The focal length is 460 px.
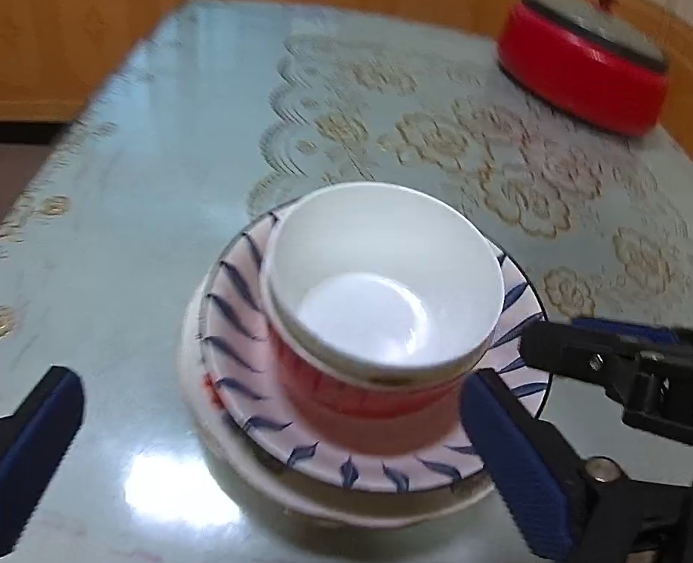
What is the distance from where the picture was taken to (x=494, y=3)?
121.3cm

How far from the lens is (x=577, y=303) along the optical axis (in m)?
0.351

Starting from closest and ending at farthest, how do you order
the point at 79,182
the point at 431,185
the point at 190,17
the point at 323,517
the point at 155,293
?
1. the point at 323,517
2. the point at 155,293
3. the point at 79,182
4. the point at 431,185
5. the point at 190,17

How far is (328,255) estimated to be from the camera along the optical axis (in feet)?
0.764

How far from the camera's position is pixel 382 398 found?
18.5cm

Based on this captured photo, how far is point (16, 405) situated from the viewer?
212mm

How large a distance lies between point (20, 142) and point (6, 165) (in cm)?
14.9

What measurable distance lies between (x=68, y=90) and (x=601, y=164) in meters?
1.683

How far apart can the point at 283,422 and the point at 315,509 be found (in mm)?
43

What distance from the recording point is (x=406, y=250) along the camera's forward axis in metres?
0.239

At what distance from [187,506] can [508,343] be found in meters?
0.188

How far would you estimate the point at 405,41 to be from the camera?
2.225 feet

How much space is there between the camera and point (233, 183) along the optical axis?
14.61 inches

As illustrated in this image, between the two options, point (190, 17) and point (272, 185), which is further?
point (190, 17)

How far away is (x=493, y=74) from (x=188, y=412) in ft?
2.163

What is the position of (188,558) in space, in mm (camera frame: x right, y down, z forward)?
(-71, 141, 189)

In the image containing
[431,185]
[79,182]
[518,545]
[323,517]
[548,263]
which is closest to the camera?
[323,517]

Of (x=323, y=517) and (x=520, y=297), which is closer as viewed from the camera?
(x=323, y=517)

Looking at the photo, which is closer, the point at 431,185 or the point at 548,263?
the point at 548,263

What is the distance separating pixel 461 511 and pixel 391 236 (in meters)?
0.159

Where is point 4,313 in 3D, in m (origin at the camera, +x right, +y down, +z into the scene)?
(-0.227, 0.028, 0.246)

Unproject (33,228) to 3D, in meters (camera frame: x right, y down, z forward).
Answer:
(-0.244, -0.037, 0.297)

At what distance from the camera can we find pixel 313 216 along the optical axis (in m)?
0.227
